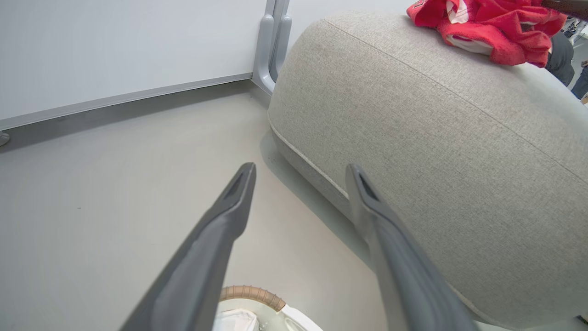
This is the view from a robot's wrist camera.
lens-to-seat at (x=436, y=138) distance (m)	0.27
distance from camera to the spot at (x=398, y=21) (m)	0.34
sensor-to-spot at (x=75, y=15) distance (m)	0.31
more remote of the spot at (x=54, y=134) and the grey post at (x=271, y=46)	grey post at (x=271, y=46)
